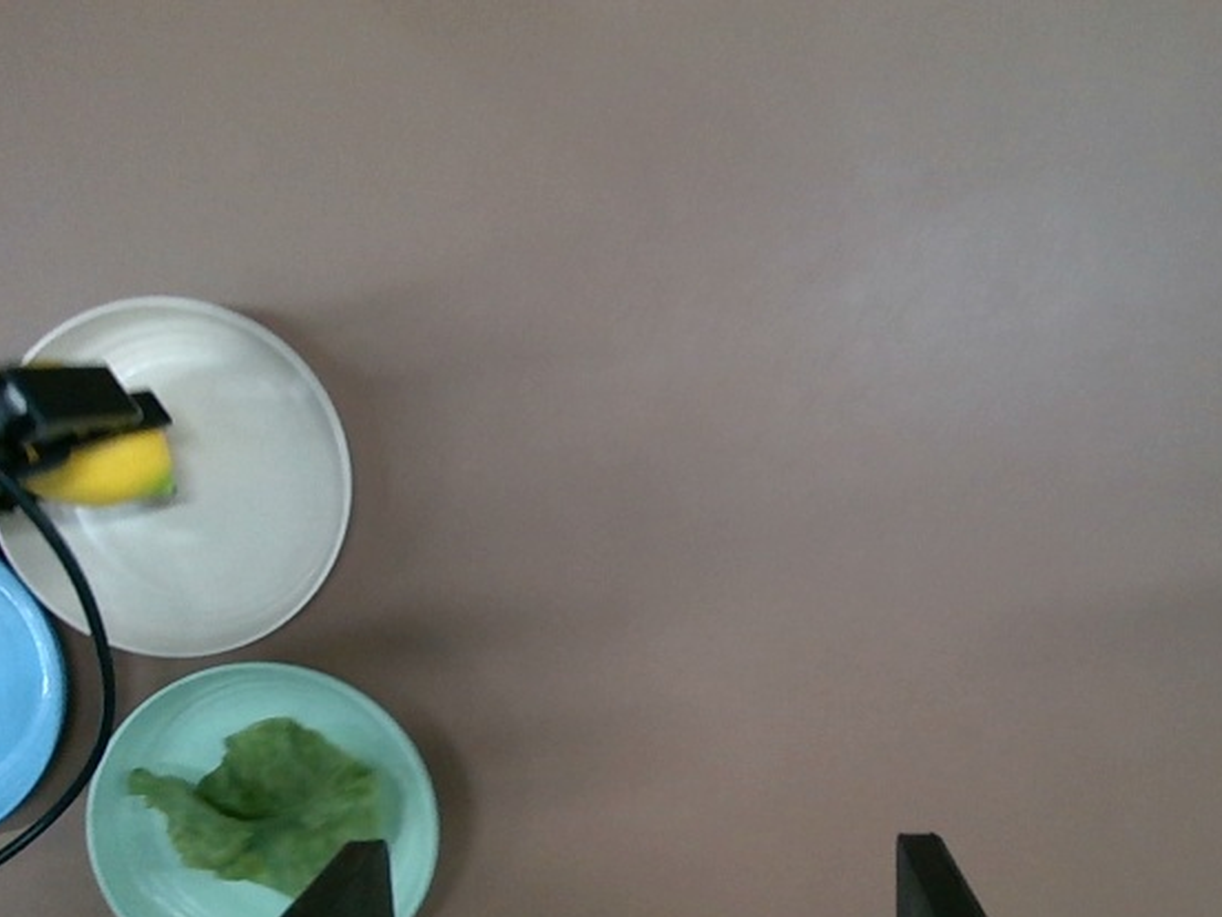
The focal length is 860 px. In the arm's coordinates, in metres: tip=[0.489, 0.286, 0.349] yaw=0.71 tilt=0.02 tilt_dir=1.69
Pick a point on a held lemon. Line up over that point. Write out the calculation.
Held lemon: at (102, 466)
Where the gripper would land: (673, 580)
Gap right in the picture: about -0.290 m
Gap up in the picture: about 0.072 m
Picture right, in the arm's axes = (cos(yaw), sin(yaw)) = (cos(0.71), sin(0.71)) = (0.758, 0.652)
Picture up, in the arm's axes = (-sin(yaw), cos(yaw)) = (-0.652, 0.758)
Move = gap right * picture right + gap up * picture up = -0.290 * (0.758, 0.652) + 0.072 * (-0.652, 0.758) = (-0.267, -0.135) m
New position = tip + move = (0.489, 0.286) + (-0.267, -0.135) = (0.222, 0.151) m
Distance to move = sqrt((-0.267)^2 + (-0.135)^2) = 0.299 m
Already lined up (within 0.02 m)? 0.299 >= 0.02, so no
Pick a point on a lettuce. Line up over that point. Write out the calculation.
Lettuce: at (268, 800)
Where the gripper would land: (673, 580)
Gap right in the picture: about -0.239 m
Gap up in the picture: about -0.125 m
Picture right, in the arm's axes = (cos(yaw), sin(yaw)) = (cos(0.71), sin(0.71)) = (0.758, 0.652)
Picture up, in the arm's axes = (-sin(yaw), cos(yaw)) = (-0.652, 0.758)
Move = gap right * picture right + gap up * picture up = -0.239 * (0.758, 0.652) + (-0.125) * (-0.652, 0.758) = (-0.100, -0.251) m
New position = tip + move = (0.489, 0.286) + (-0.100, -0.251) = (0.389, 0.035) m
Distance to move = sqrt((-0.100)^2 + (-0.251)^2) = 0.270 m
Already lined up (within 0.02 m)? 0.270 >= 0.02, so no
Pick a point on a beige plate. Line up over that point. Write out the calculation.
Beige plate: at (246, 499)
Where the gripper would land: (673, 580)
Gap right in the picture: about -0.245 m
Gap up in the picture: about 0.051 m
Picture right, in the arm's axes = (cos(yaw), sin(yaw)) = (cos(0.71), sin(0.71)) = (0.758, 0.652)
Picture up, in the arm's axes = (-sin(yaw), cos(yaw)) = (-0.652, 0.758)
Move = gap right * picture right + gap up * picture up = -0.245 * (0.758, 0.652) + 0.051 * (-0.652, 0.758) = (-0.219, -0.121) m
New position = tip + move = (0.489, 0.286) + (-0.219, -0.121) = (0.270, 0.165) m
Distance to move = sqrt((-0.219)^2 + (-0.121)^2) = 0.250 m
Already lined up (within 0.02 m)? 0.250 >= 0.02, so no
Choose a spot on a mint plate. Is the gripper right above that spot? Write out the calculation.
Mint plate: at (386, 763)
Where the gripper would land: (673, 580)
Gap right in the picture: about -0.168 m
Gap up in the picture: about -0.102 m
Picture right, in the arm's axes = (cos(yaw), sin(yaw)) = (cos(0.71), sin(0.71)) = (0.758, 0.652)
Picture up, in the arm's axes = (-sin(yaw), cos(yaw)) = (-0.652, 0.758)
Move = gap right * picture right + gap up * picture up = -0.168 * (0.758, 0.652) + (-0.102) * (-0.652, 0.758) = (-0.061, -0.187) m
New position = tip + move = (0.489, 0.286) + (-0.061, -0.187) = (0.428, 0.099) m
Distance to move = sqrt((-0.061)^2 + (-0.187)^2) = 0.197 m
Lined up (within 0.02 m)? 0.197 >= 0.02, so no
